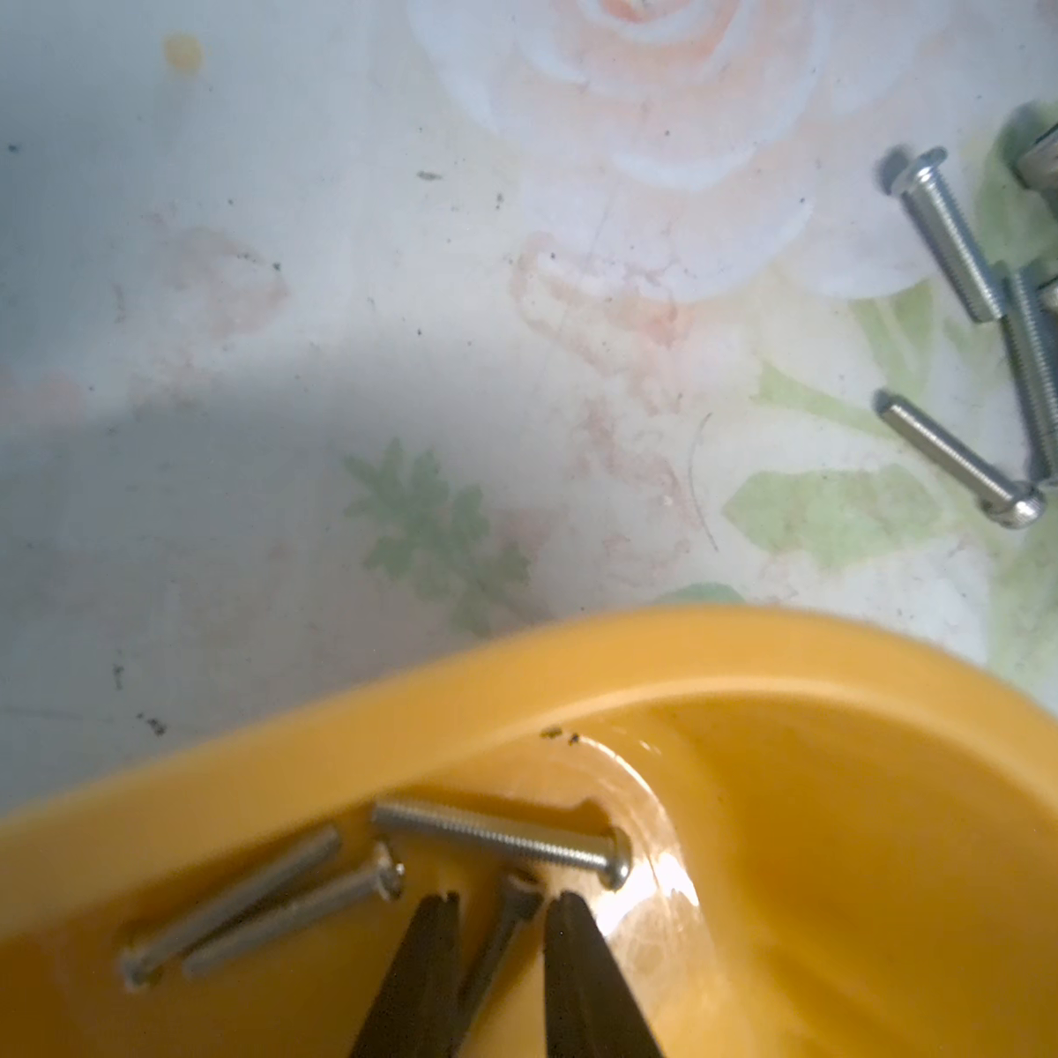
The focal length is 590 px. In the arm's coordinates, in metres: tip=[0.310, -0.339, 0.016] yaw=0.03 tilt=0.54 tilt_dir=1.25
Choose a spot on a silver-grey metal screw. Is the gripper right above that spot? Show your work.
Silver-grey metal screw: pixel (1010, 501)
Spot straight below the gripper: (501, 899)
Gap right in the picture ≈ 0.102 m
Gap up in the picture ≈ 0.062 m
Picture right, in the arm's axes = (cos(yaw), sin(yaw)) = (cos(0.03), sin(0.03)) = (1.000, 0.030)
Picture up, in the arm's axes = (-sin(yaw), cos(yaw)) = (-0.030, 1.000)
Move = gap right * picture right + gap up * picture up = 0.102 * (1.000, 0.030) + 0.062 * (-0.030, 1.000) = (0.100, 0.065) m
Goal = tip + move = (0.310, -0.339) + (0.100, 0.065) = (0.410, -0.274) m
Length of the move = sqrt(0.100^2 + 0.065^2) = 0.119 m
Lined up (within 0.02 m)? 0.119 >= 0.02, so no
